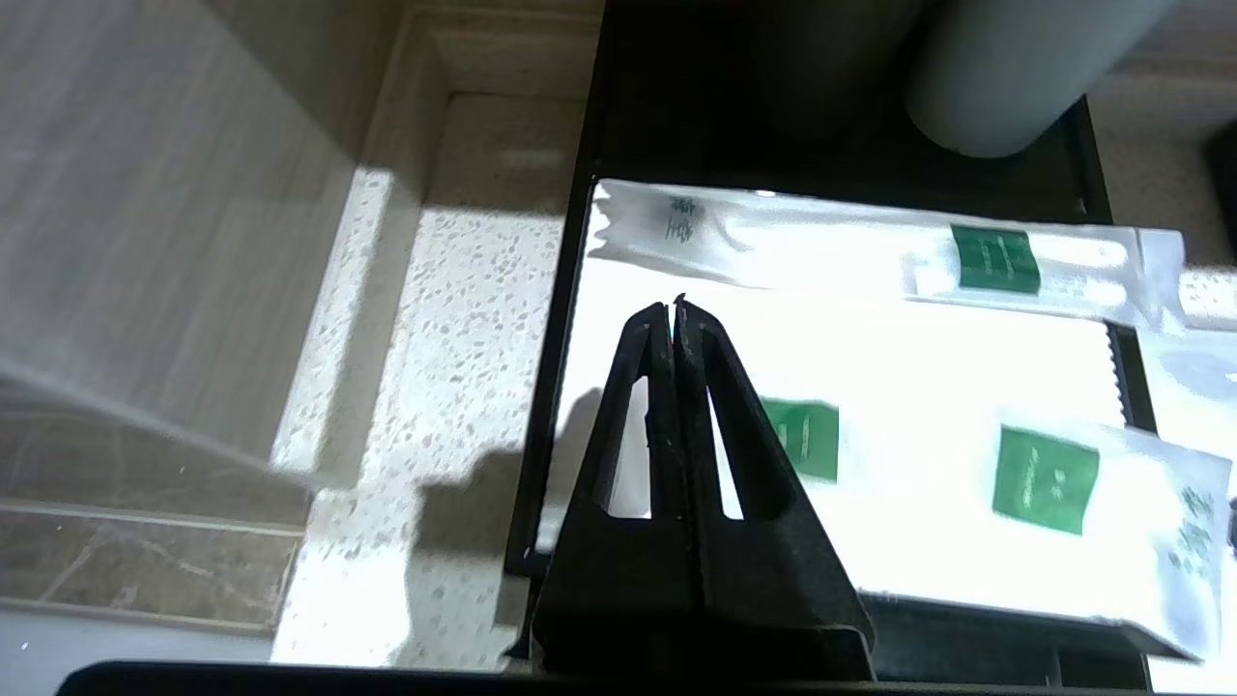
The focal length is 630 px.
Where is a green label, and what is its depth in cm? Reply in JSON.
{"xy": [993, 249], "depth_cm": 24.2}
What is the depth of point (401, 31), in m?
0.331
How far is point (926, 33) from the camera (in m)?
0.252
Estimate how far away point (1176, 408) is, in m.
0.228
